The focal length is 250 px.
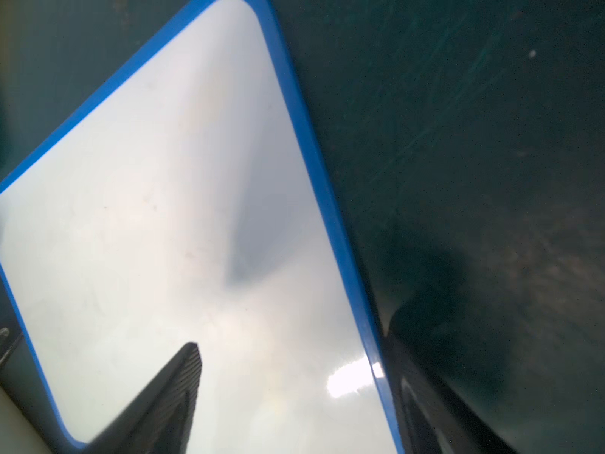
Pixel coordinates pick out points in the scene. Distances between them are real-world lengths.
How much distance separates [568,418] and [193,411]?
0.391 feet

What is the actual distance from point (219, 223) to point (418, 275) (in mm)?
77

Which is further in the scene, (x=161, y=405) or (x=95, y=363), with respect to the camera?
(x=95, y=363)

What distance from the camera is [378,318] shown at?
0.094 meters

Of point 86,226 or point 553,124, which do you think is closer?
point 553,124

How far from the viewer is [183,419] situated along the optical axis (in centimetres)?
8.4

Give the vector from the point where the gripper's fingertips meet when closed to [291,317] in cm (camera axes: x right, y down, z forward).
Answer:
(0.1, -1.3, 0.8)

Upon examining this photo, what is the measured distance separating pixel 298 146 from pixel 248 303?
0.065m

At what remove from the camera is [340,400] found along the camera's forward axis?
0.349 ft

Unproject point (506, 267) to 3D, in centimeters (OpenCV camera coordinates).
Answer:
(5.8, 1.1, 7.8)

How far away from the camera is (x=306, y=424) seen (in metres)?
0.116

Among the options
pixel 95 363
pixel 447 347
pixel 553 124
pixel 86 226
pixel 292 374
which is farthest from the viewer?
pixel 95 363

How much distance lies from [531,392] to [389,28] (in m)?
0.109

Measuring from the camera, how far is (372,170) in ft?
0.271

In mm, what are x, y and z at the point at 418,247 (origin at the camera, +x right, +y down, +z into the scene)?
(36, 6, 84)

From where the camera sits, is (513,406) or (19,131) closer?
(513,406)

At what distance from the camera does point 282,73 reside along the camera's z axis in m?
0.084

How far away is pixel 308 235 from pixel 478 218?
0.171ft

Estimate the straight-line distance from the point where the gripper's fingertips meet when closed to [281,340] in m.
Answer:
0.013

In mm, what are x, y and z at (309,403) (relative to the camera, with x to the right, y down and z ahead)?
(3, 70, 112)

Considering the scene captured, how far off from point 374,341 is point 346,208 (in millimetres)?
46

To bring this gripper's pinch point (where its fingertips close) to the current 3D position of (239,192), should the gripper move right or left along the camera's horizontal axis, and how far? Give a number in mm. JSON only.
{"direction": "left", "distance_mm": 19}

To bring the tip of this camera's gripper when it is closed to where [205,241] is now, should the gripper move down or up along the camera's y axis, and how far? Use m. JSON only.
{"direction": "up", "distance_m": 0.041}

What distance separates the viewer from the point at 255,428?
0.127 meters

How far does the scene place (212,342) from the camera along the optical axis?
12.3 cm

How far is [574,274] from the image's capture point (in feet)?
0.240

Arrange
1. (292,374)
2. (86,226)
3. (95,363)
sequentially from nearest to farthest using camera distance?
1. (292,374)
2. (86,226)
3. (95,363)
